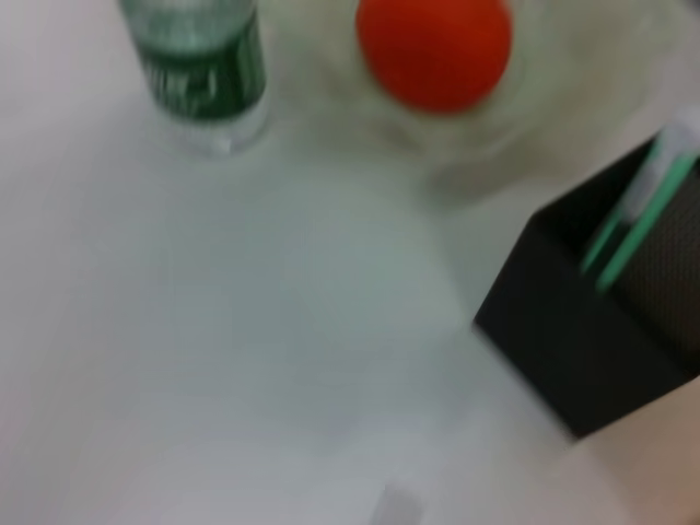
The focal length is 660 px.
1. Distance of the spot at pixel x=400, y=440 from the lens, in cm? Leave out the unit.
29.6
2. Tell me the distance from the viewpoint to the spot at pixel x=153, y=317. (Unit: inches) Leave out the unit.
12.5
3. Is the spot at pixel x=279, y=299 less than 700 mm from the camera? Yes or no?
Yes
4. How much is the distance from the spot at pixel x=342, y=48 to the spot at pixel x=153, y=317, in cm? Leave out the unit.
18.4
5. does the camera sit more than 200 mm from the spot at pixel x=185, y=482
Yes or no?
Yes
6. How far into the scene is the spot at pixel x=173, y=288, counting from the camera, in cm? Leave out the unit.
32.6
